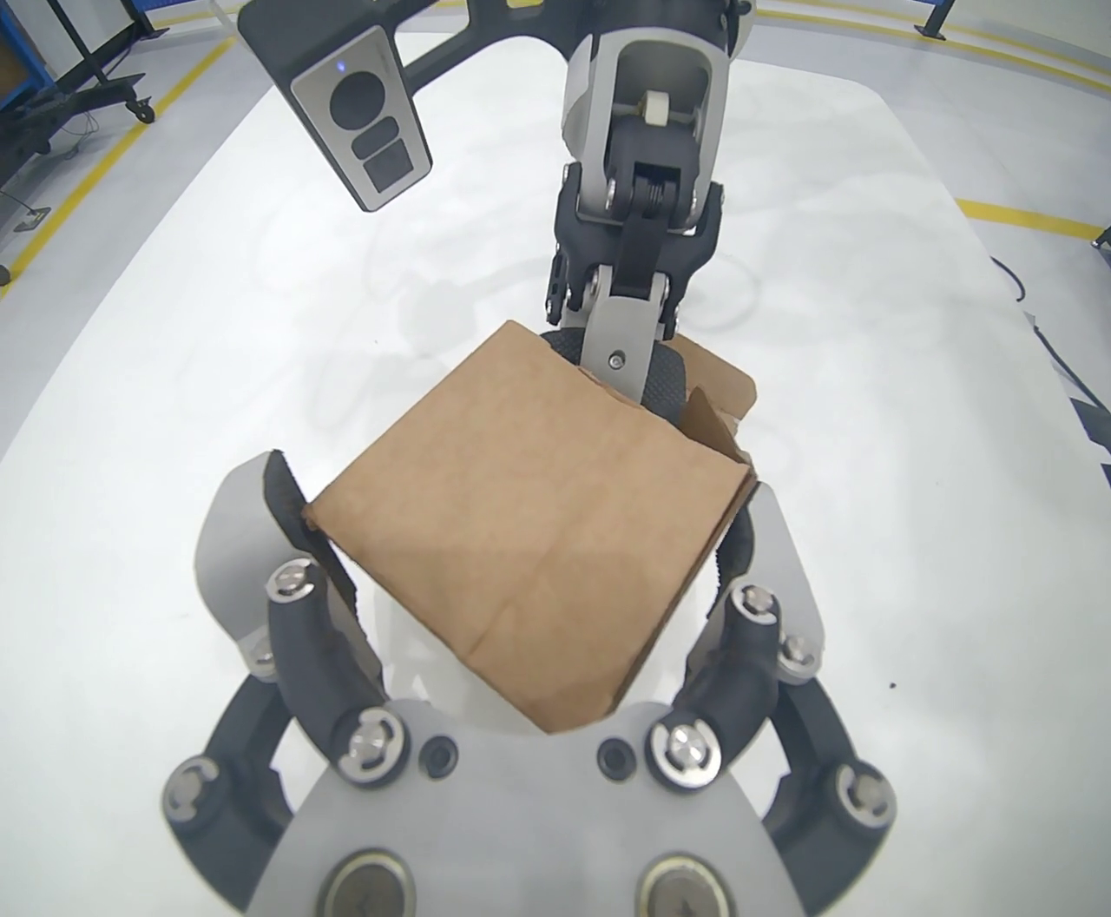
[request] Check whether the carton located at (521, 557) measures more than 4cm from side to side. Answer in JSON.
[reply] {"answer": true}
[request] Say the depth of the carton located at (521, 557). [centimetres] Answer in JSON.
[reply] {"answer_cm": 9.4}
